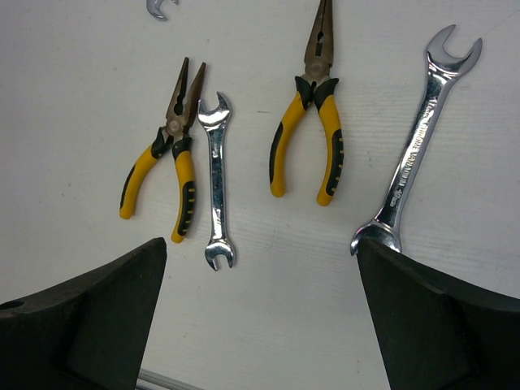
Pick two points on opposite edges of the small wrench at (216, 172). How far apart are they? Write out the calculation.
Physical size ≈ 13.0 cm
Edge pixels: (214, 109), (219, 255)
Size in the image = √((219 − 214)² + (255 − 109)²) = 146 px
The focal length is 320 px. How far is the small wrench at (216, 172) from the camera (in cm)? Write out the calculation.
Distance from the camera = focal length × physical size / size in the image = 320 × 13.0 / 146 = 28.5 cm
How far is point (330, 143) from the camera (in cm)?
24.2
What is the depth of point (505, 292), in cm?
22.5
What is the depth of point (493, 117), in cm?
21.8
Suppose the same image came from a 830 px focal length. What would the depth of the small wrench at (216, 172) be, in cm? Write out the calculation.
Distance from the camera = focal length × physical size / size in the image = 830 × 13.0 / 146 = 73.9 cm
